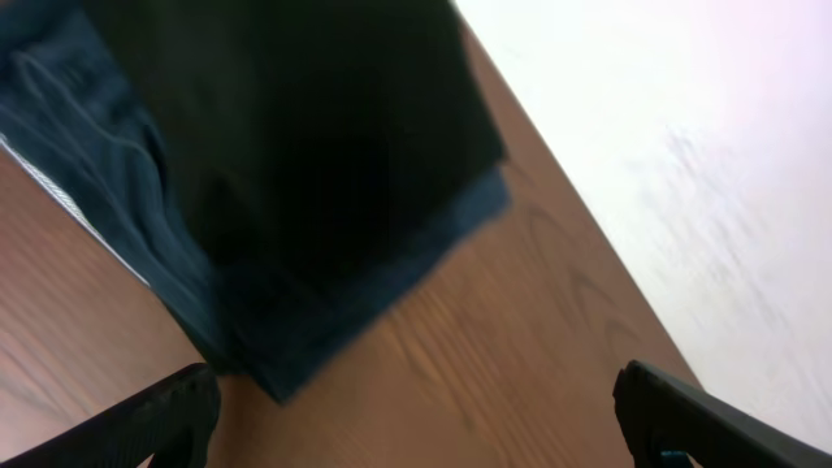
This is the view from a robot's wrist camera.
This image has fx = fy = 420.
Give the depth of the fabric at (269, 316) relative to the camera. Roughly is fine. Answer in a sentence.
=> The camera's distance to the fabric at (269, 316) comes out to 10 inches.
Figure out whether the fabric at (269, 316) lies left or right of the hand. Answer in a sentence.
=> For alignment with the fabric at (269, 316), the direction of travel is left.
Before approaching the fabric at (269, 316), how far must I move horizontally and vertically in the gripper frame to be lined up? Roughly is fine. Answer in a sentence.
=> To line the gripper up with the fabric at (269, 316) in its own frame, it should move 3 inches to the left and 3 inches down.
